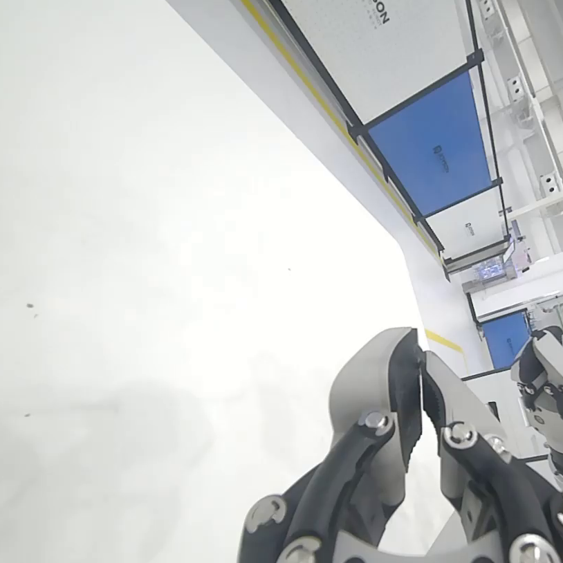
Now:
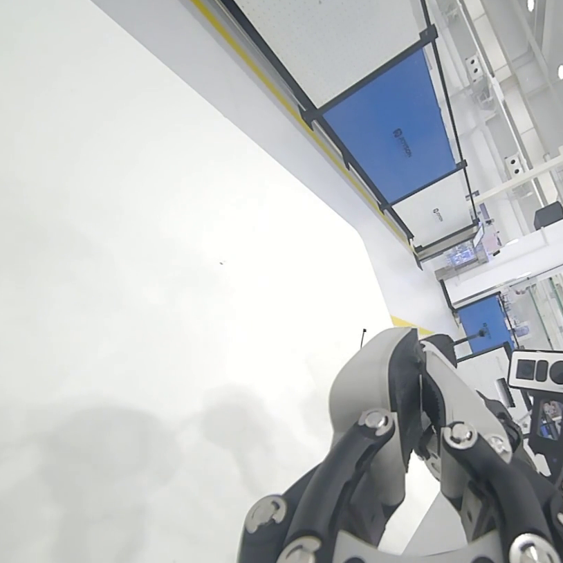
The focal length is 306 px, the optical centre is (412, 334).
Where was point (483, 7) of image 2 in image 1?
[528, 30]
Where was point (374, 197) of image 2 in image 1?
[409, 209]
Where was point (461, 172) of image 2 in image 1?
[496, 189]
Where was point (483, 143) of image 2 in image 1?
[520, 161]
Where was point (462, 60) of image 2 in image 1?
[504, 80]
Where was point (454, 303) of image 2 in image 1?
[479, 317]
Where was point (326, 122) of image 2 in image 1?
[370, 137]
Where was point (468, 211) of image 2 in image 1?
[500, 227]
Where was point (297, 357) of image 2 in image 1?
[346, 355]
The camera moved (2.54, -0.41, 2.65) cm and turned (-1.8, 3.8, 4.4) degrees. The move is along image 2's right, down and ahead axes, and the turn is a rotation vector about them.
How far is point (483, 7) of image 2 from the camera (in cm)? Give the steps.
In image 1: (528, 30)
Lens distortion: small
Without the rotation = (528, 30) rotated by (1.8, -3.8, -4.4) degrees = (485, 9)
Disparity in x = 485 − 483 = 2 px, too small to triangulate
Depth ≈ 396.1 cm
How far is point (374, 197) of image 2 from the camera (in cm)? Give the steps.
In image 1: (409, 209)
Lens distortion: small
Without the rotation = (409, 209) rotated by (1.8, -3.8, -4.4) degrees = (378, 199)
Disparity in x = 378 − 374 = 4 px, too small to triangulate
Depth ≈ 218.3 cm
